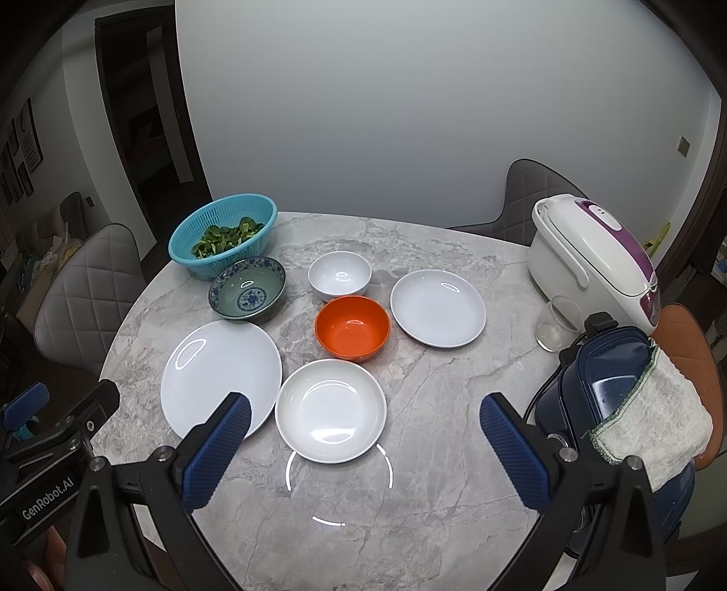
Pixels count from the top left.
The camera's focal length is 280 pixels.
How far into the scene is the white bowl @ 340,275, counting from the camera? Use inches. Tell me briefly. Estimated at 20.2 in.
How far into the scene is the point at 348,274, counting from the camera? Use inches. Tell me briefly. Estimated at 20.2 in.
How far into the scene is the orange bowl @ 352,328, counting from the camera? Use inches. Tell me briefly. Estimated at 17.6 in.
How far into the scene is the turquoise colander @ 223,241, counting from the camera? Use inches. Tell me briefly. Estimated at 22.1 in.
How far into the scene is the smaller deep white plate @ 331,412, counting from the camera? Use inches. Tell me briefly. Estimated at 14.7 in.
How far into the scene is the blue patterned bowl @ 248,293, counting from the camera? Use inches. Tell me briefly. Estimated at 19.5 in.
